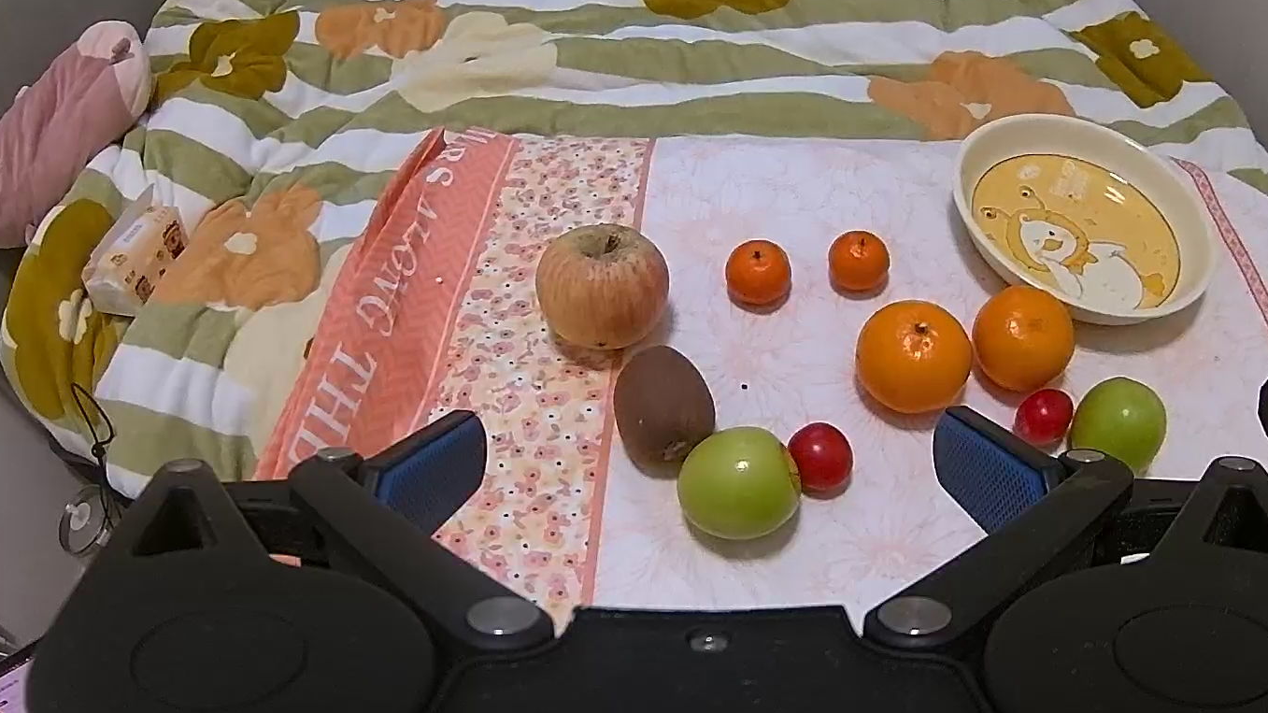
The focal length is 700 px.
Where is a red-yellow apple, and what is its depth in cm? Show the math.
Location: (603, 287)
Edge pixels: (534, 289), (669, 289)
Span in the image = 669 - 534 = 135 px
Real span ≈ 7.1 cm
Distance = focal length * real span / span in the image = 700 * 7.1 / 135 = 36.8 cm
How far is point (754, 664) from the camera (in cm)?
5.6
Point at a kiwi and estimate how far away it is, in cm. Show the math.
Location: (663, 406)
Edge pixels: (624, 450), (694, 366)
Span in the image = sqrt((694 - 624)^2 + (450 - 366)^2) = 109 px
Real span ≈ 5.4 cm
Distance = focal length * real span / span in the image = 700 * 5.4 / 109 = 34.7 cm
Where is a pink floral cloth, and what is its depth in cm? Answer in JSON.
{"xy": [816, 189], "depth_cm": 47.9}
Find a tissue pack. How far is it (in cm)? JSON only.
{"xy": [134, 249], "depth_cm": 61.0}
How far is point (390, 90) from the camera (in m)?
0.920
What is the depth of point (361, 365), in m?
0.347
